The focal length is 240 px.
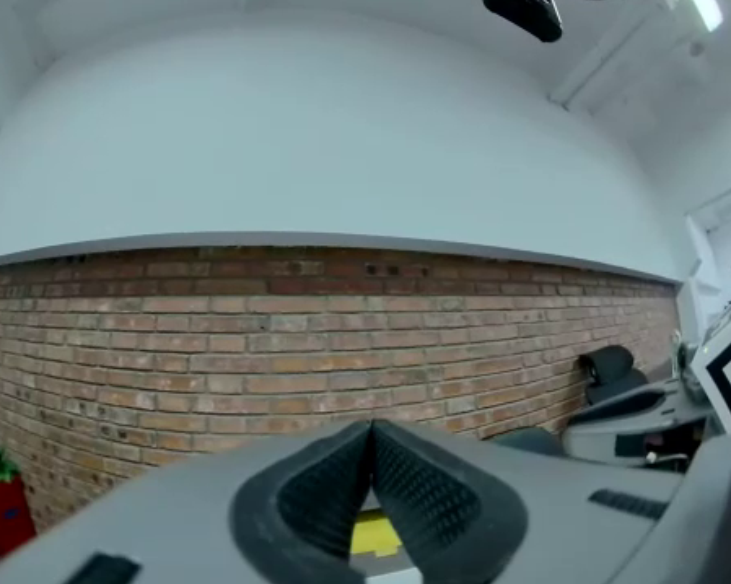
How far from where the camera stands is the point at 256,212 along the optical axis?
0.61 m

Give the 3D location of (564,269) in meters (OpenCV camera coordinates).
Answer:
(0.959, -0.119, 0.996)

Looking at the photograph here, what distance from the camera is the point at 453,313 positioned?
0.81 meters

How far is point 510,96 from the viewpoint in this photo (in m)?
1.11

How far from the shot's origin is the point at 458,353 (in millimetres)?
772

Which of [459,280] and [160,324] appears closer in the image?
[160,324]

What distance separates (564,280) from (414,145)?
916 mm

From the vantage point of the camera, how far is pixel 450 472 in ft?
0.20

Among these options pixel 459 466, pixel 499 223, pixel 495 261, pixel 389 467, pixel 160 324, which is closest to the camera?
pixel 459 466

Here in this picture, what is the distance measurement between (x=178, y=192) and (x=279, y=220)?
12.55 inches

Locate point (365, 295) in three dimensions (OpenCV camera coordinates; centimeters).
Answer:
(0.0, 1.0, 75.9)

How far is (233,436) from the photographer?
57.1 cm

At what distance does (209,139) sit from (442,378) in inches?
41.97

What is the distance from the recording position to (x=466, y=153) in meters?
0.84

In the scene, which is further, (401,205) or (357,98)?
(357,98)

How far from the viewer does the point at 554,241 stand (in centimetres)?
83.8

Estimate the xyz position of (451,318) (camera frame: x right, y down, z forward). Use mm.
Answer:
(292, 87, 801)

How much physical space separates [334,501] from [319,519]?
0.01 meters

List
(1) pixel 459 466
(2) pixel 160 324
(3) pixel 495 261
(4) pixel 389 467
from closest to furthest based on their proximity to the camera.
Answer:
(1) pixel 459 466 → (4) pixel 389 467 → (2) pixel 160 324 → (3) pixel 495 261

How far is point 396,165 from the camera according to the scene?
29.32 inches

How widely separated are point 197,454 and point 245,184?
774mm

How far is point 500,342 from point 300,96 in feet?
3.79
